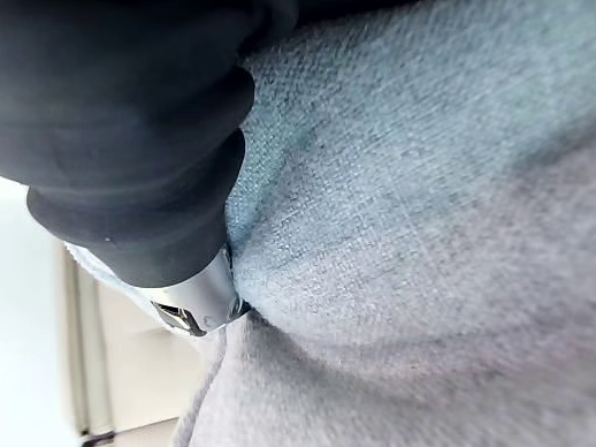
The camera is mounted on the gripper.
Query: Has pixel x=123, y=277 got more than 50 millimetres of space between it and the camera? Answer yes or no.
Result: Yes
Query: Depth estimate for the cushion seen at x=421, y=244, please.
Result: 73 millimetres
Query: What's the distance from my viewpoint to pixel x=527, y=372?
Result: 65 millimetres
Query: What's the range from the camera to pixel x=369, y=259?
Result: 73 millimetres
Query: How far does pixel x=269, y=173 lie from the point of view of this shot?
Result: 70 millimetres
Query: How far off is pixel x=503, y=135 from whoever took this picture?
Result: 69 millimetres
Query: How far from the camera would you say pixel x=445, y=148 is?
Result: 69 millimetres
